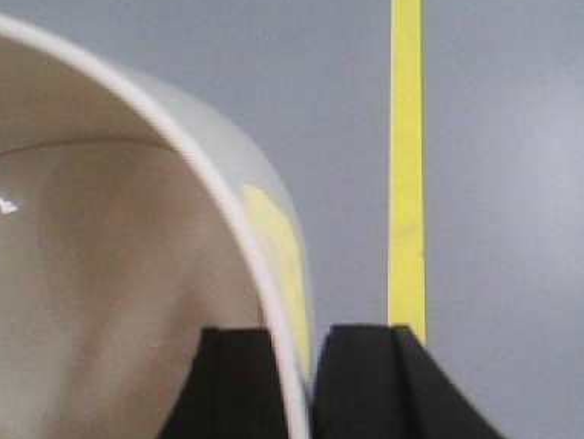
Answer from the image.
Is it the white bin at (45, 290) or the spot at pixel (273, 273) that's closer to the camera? The spot at pixel (273, 273).
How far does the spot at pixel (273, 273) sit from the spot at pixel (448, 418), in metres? 0.028 metres.
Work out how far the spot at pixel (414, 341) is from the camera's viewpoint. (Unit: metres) 0.110 metres.
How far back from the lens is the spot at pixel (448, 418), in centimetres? 9.0 centimetres.
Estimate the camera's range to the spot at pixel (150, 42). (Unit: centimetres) 147.7 centimetres.
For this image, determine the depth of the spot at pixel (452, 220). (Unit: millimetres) 1206 millimetres.
